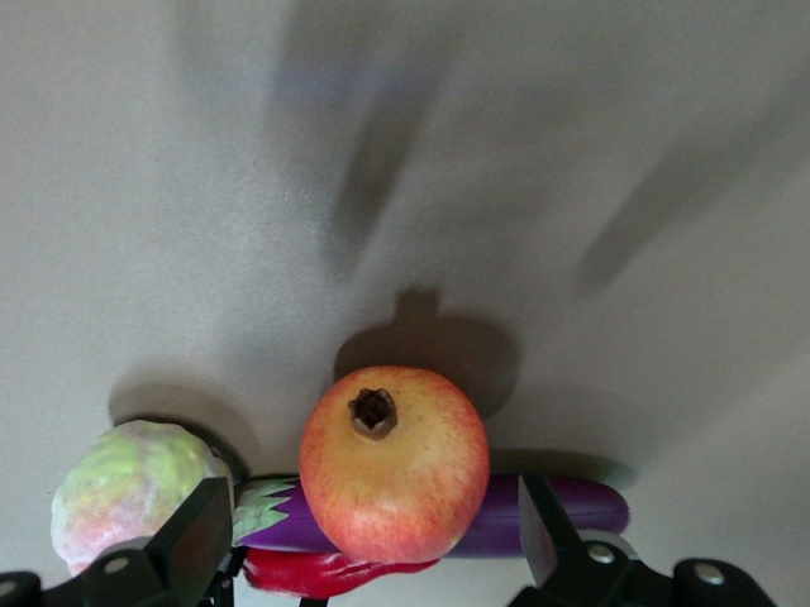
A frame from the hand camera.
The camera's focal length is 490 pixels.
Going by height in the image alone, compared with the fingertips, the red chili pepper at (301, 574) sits lower.
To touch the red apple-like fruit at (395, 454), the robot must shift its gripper 0.7 cm to the right, 0.8 cm up and 0.6 cm forward.
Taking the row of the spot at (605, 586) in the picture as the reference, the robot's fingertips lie above it.
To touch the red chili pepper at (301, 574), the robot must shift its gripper 4.9 cm to the left, 10.8 cm down and 10.5 cm forward.
